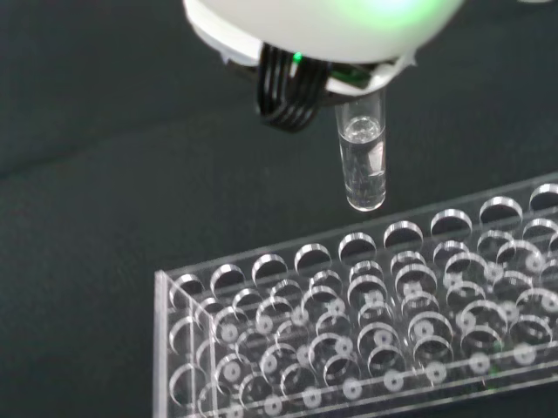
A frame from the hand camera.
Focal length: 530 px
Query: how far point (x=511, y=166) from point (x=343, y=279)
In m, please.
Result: 0.136m
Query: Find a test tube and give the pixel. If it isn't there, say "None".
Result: (x=364, y=166)
